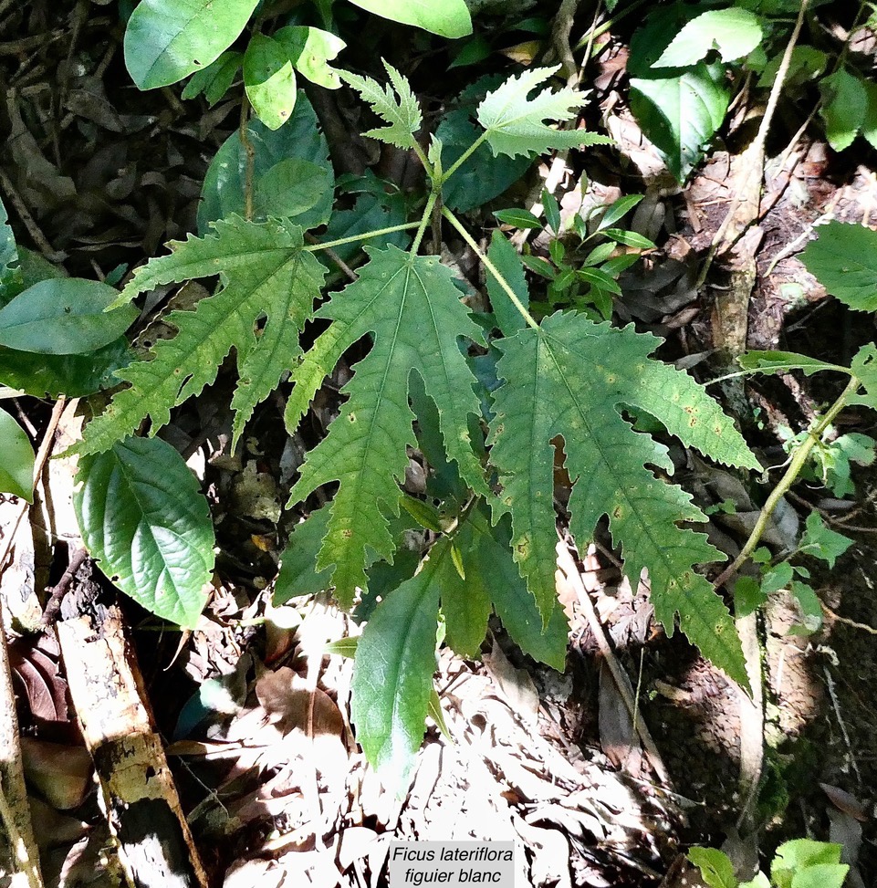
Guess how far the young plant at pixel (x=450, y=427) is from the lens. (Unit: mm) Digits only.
349
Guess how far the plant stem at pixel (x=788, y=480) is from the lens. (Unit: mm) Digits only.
440
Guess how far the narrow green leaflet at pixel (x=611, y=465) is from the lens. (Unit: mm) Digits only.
344
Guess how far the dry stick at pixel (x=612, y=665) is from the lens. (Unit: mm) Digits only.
507
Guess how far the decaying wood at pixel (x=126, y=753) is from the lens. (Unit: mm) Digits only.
465
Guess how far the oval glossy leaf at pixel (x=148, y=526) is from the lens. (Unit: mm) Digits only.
463
